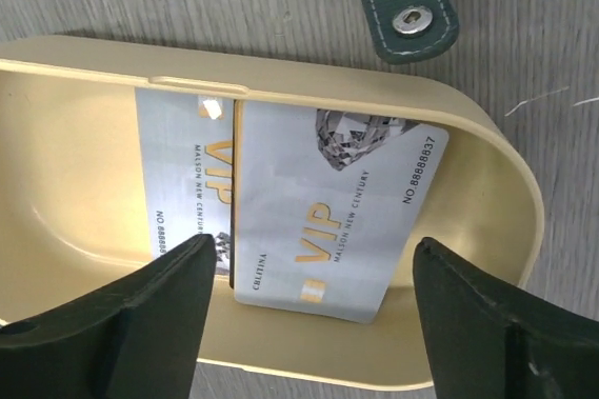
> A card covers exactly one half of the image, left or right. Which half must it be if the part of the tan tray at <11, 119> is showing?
Right.
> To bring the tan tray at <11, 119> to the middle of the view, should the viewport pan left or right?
Left.
